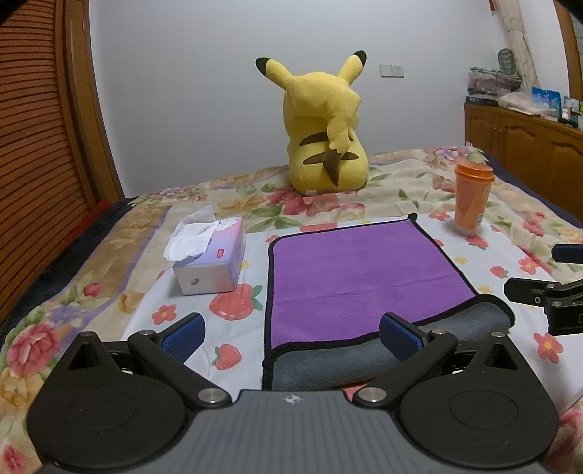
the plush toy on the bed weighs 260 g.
Query: distance camera the tissue box near (x=211, y=259)
Result: About 38.7 cm
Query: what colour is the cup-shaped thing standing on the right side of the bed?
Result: it's orange.
Query: closest to cam between the spot at pixel (x=215, y=255) and the spot at pixel (x=323, y=115)?
Result: The spot at pixel (x=215, y=255)
Query: Any idea how far the tissue box near (x=211, y=259) is from the purple towel near (x=364, y=277)?
Result: About 22.8 cm
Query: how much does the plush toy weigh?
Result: the plush toy weighs 260 g.
Query: distance from camera to the purple towel near (x=364, y=277)?
Result: About 39.5 cm
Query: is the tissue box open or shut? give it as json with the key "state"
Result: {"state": "open"}
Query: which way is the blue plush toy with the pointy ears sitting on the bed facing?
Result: the plush toy is actually yellow, and it's facing away from the camera.
